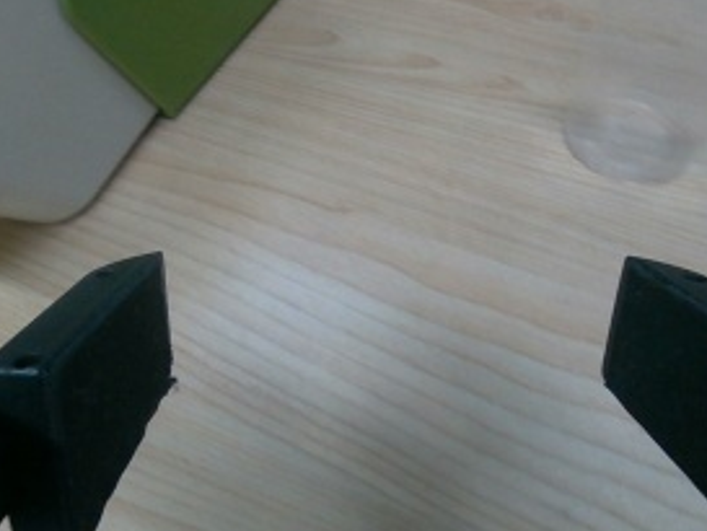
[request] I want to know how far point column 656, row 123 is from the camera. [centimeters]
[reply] 18.9 centimeters
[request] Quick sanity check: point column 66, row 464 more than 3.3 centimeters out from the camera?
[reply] yep
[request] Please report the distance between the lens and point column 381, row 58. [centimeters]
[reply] 25.6 centimeters
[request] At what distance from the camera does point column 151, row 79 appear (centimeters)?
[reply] 20.9 centimeters
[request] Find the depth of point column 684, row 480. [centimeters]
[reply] 15.4 centimeters
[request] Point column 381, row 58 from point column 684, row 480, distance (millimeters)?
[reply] 199 millimeters
